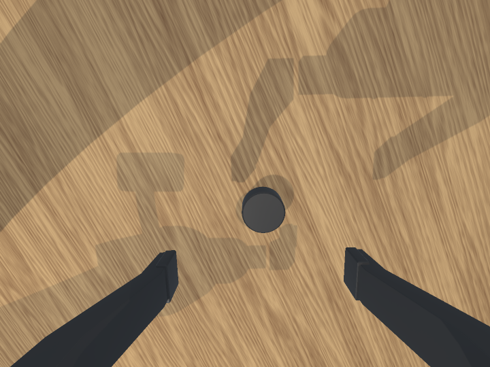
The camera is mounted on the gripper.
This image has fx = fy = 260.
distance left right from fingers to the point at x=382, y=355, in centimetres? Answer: 14 centimetres to the right.
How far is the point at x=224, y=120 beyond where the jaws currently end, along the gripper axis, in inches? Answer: 3 inches.
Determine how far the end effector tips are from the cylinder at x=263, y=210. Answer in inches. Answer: 3 inches.
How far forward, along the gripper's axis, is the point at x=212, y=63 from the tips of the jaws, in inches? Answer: 3 inches.
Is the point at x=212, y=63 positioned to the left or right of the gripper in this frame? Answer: Left.
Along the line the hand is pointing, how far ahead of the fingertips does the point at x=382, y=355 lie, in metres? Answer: 0.09 metres.
